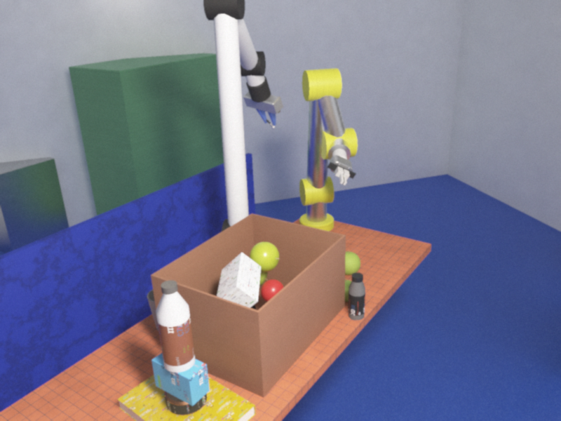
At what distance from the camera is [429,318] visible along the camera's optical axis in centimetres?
264.7

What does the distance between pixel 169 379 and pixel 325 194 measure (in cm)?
94.9

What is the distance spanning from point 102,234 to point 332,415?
118.4 centimetres

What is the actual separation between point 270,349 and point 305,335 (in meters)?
0.161

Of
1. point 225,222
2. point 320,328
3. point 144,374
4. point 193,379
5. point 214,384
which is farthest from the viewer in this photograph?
point 225,222

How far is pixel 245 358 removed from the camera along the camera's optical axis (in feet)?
3.589

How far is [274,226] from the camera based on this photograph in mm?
1442

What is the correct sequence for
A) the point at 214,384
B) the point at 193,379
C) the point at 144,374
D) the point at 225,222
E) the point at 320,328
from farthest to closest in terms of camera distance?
1. the point at 225,222
2. the point at 320,328
3. the point at 144,374
4. the point at 214,384
5. the point at 193,379

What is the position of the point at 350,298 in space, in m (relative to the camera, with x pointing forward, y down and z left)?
(1.339, 0.231, -0.183)

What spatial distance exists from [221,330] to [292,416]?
1140 millimetres

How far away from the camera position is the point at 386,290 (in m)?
1.484

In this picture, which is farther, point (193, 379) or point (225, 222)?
point (225, 222)

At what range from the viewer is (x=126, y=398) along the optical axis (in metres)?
1.085

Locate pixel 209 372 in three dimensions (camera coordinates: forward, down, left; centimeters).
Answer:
(118.1, 37.4, 16.5)

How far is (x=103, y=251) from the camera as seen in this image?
1.563 m

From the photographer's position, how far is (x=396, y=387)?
2200mm

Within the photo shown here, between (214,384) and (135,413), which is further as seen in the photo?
(214,384)

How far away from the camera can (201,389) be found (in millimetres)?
1024

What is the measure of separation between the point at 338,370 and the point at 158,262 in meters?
1.029

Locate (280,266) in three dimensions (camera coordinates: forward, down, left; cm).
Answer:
(148.3, 16.2, -0.1)

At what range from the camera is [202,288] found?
1337 millimetres

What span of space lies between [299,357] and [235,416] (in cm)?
24.5

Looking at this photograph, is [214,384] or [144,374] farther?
[144,374]
